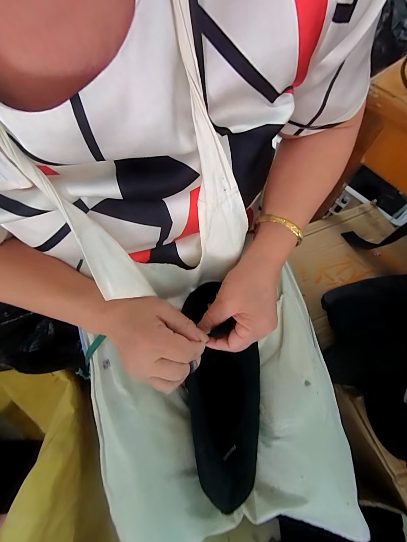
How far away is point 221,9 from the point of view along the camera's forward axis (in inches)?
4.89

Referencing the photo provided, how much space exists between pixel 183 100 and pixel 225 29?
0.038 metres

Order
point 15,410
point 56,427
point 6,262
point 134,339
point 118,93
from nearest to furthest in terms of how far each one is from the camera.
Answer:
point 118,93, point 134,339, point 6,262, point 56,427, point 15,410

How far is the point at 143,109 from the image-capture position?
133 millimetres

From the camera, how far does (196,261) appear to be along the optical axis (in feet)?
0.959

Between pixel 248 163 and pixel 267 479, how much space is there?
0.374 m

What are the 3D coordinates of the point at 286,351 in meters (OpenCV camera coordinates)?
(0.111, 0.108, 0.337)

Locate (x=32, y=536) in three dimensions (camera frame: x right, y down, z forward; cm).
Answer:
(-28.1, 43.6, 41.2)

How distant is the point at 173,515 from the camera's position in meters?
0.283

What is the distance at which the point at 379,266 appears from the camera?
54.7 centimetres

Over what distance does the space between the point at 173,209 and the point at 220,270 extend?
127 millimetres

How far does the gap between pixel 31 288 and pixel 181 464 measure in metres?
0.282

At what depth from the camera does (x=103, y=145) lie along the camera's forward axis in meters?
0.143

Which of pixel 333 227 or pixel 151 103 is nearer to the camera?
pixel 151 103

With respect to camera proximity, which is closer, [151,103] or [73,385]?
[151,103]

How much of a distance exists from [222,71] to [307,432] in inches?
14.46

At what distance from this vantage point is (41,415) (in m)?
0.618

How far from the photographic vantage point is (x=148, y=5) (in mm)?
112

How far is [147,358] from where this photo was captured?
0.244 metres

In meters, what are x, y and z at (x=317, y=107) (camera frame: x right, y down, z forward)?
(0.104, -0.150, 0.230)

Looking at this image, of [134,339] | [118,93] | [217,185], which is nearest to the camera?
[118,93]

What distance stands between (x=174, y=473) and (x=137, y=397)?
0.097 m

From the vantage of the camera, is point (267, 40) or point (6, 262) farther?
point (6, 262)
